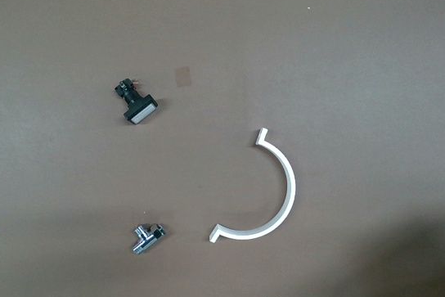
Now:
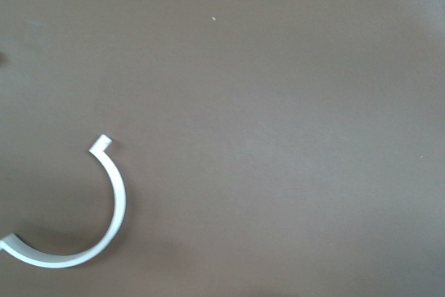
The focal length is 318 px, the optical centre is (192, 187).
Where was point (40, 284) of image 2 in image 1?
[247, 254]
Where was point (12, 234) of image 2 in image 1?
[217, 224]
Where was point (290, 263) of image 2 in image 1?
[435, 173]
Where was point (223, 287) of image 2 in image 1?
[386, 210]
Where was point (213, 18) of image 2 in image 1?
[309, 7]
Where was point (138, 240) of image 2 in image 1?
[309, 197]
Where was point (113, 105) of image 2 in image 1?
[257, 104]
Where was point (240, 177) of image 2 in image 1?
[371, 121]
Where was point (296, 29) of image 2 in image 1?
out of view
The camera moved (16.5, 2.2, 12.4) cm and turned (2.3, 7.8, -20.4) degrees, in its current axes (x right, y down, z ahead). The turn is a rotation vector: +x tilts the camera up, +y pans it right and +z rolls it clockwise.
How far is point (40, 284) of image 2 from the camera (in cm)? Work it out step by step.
Match in image 1: (247, 254)
Lens distortion: small
With the camera's turn undone = (247, 254) rotated by (-2.3, -7.8, 20.4) degrees = (175, 274)
Shift in x = 175 − 40 = 135 px
Pixels from centre = 175 − 192 = -17 px
Depth = (focal length × move right − pixels from centre × move ahead) / shift = (318 × 16.5 − (-17) × 12.4) / 135 = (5247 − (-210.8)) / 135 = 5457.8 / 135 = 40.4 cm
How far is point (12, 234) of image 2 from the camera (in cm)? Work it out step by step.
Match in image 1: (217, 224)
Lens distortion: small
With the camera's turn undone = (217, 224) rotated by (-2.3, -7.8, 20.4) degrees = (158, 236)
Shift in x = 158 − 12 = 146 px
Pixels from centre = 158 − 192 = -34 px
Depth = (focal length × move right − pixels from centre × move ahead) / shift = (318 × 16.5 − (-34) × 12.4) / 146 = (5247 − (-421.6)) / 146 = 5668.6 / 146 = 38.8 cm
